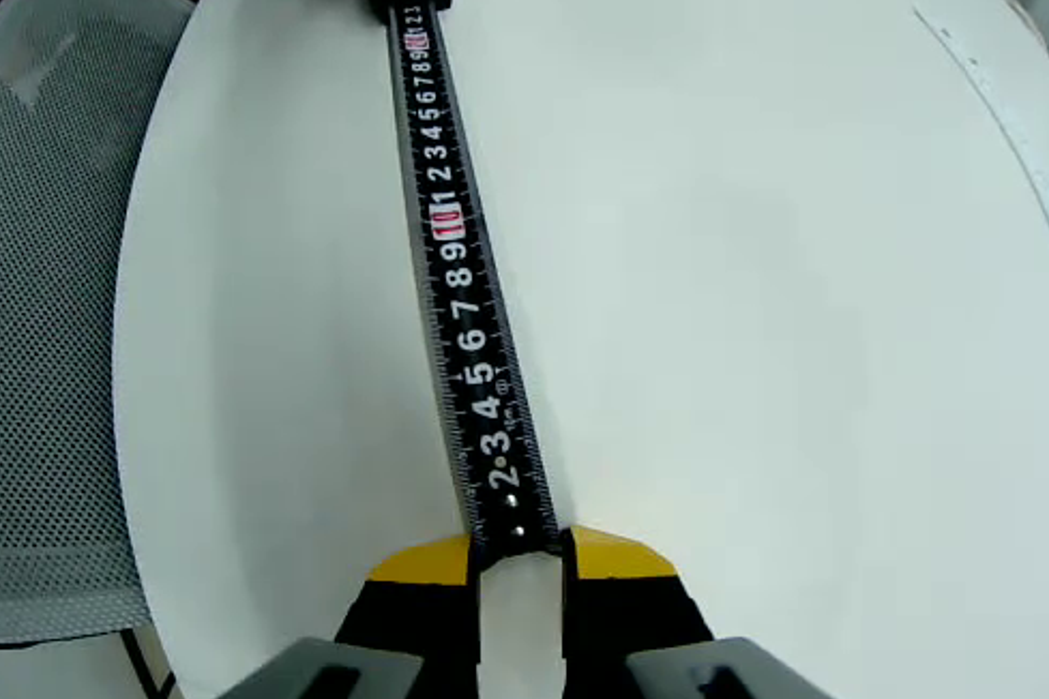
width of the black tape measure at [483, 404] in scene: 0.02 m.
depth of the black tape measure at [483, 404]: 0.12 m.
